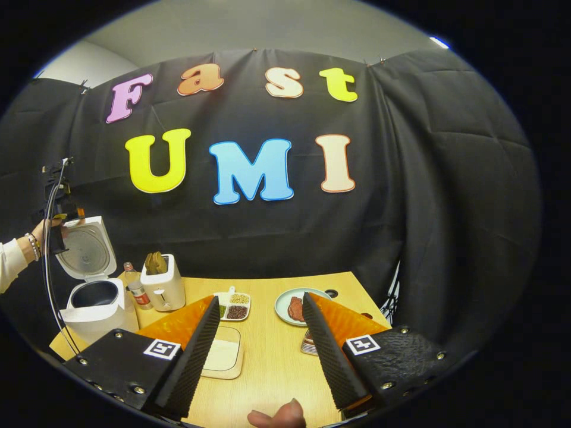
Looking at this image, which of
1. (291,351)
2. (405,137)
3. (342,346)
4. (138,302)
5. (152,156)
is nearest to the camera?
(342,346)

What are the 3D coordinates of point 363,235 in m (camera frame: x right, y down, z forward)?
(0.385, 0.113, 0.886)

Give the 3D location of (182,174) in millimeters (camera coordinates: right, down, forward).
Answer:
(-410, -187, 684)

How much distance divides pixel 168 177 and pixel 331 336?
813 mm

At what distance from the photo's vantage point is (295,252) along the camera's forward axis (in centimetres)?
86.6

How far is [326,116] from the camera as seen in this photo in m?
0.769

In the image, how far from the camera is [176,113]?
618mm

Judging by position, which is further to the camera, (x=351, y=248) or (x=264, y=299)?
(x=351, y=248)

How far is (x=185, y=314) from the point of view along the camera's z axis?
9.3 centimetres

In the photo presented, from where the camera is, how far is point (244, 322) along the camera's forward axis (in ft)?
1.661

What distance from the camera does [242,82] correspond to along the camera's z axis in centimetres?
66.0

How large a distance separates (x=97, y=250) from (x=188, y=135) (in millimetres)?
614

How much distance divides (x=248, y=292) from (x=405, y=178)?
34.95 inches

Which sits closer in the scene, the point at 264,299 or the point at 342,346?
the point at 342,346

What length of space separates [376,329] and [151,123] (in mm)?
961

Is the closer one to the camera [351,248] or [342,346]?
[342,346]

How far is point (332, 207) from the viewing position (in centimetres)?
85.1

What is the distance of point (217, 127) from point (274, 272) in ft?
2.558

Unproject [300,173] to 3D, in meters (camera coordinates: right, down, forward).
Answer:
(0.067, -0.195, 0.798)

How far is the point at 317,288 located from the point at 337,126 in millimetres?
799

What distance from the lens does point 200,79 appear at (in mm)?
605

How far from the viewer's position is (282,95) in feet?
2.344

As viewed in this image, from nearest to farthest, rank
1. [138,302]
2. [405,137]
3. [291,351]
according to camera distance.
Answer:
[291,351] → [138,302] → [405,137]
